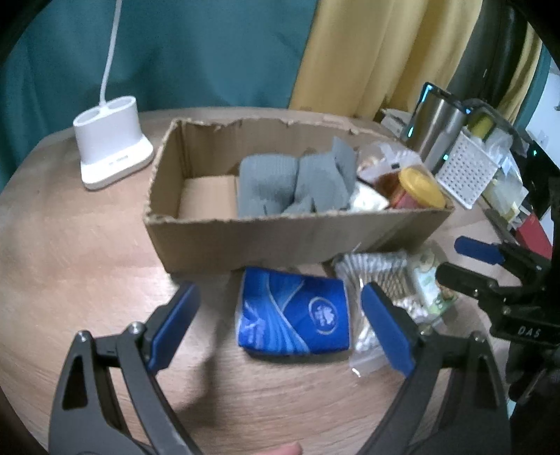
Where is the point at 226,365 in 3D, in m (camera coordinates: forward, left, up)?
(0.111, 0.032, -0.088)

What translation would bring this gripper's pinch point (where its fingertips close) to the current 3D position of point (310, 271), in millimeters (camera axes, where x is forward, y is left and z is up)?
(36, -26, -2)

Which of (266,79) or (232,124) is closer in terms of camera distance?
(232,124)

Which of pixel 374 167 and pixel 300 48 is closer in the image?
pixel 374 167

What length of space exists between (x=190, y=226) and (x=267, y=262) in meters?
0.065

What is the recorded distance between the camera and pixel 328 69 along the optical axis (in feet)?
1.095

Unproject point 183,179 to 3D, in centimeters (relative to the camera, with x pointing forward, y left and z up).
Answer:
(20.0, 9.7, 4.7)

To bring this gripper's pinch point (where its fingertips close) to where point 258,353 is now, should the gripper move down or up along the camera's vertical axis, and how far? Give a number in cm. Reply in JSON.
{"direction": "down", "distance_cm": 4.7}

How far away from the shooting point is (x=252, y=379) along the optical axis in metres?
0.108

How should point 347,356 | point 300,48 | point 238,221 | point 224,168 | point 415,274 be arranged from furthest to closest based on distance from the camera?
1. point 300,48
2. point 224,168
3. point 415,274
4. point 347,356
5. point 238,221

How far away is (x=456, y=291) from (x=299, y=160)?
168 millimetres

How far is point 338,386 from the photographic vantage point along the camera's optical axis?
0.111m

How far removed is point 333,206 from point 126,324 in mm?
170

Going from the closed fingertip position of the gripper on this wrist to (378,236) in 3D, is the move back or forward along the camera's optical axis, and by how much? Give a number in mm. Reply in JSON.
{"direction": "forward", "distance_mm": 21}

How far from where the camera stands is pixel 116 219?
0.160 meters

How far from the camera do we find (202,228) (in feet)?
0.339

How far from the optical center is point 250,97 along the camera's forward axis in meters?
0.367

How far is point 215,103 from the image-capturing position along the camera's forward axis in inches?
14.05

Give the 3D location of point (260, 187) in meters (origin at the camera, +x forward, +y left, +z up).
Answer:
(0.176, 0.015, 0.032)

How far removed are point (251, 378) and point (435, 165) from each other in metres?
0.428

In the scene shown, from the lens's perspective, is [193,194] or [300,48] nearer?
[193,194]

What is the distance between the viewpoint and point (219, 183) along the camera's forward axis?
0.206 metres

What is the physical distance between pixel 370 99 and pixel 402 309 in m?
0.511

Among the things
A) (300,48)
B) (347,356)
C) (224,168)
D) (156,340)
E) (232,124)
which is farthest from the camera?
(300,48)

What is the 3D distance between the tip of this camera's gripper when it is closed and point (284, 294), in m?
0.009

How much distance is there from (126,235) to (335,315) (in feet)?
0.586

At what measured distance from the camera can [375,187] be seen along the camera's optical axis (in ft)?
0.613
